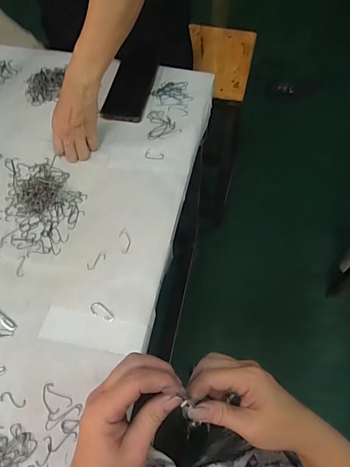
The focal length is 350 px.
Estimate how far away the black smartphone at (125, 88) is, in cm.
68.7
